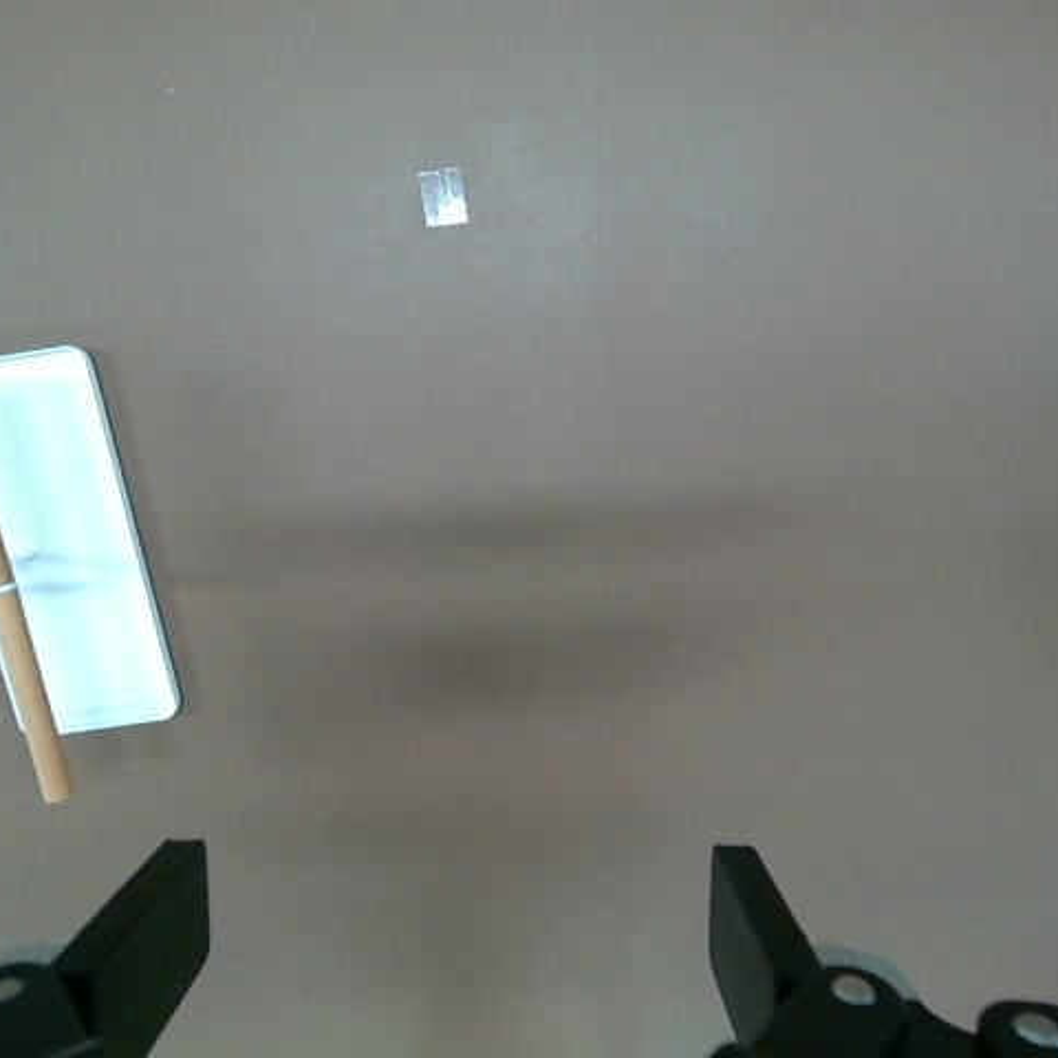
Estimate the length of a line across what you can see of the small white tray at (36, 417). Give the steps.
True size ≈ 24.1 cm
Edges: (19, 354), (117, 727)
Size in the image = √((117 − 19)² + (727 − 354)²) = 386 px
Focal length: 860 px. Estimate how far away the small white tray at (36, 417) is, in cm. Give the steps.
Distance from the camera = focal length × true size ÷ size in the image = 860 × 24.1 ÷ 386 = 53.7 cm
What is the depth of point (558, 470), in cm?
52.1
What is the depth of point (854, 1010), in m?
0.10
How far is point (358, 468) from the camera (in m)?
0.52
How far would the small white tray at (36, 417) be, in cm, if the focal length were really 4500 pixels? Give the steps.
Distance from the camera = focal length × true size ÷ size in the image = 4500 × 24.1 ÷ 386 = 281.0 cm
